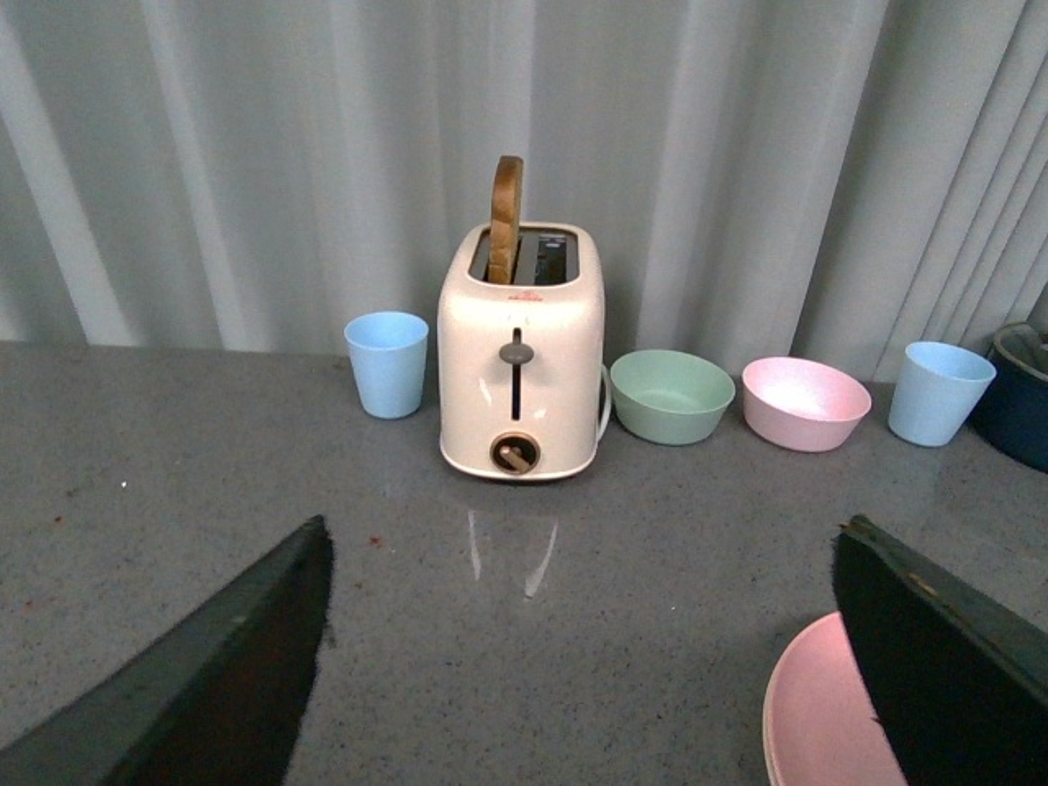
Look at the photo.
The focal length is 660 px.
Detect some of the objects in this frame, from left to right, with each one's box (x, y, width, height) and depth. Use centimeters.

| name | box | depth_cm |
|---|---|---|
| blue cup | [344, 311, 85, 108] | 58.8 |
| cream toaster | [437, 157, 172, 324] | 46.9 |
| brown bread slice | [486, 156, 38, 129] | 51.7 |
| green bowl | [611, 350, 124, 95] | 68.7 |
| pink bowl | [742, 357, 129, 95] | 67.4 |
| blue cup | [889, 342, 107, 105] | 59.3 |
| dark blue pot | [969, 324, 79, 148] | 60.7 |

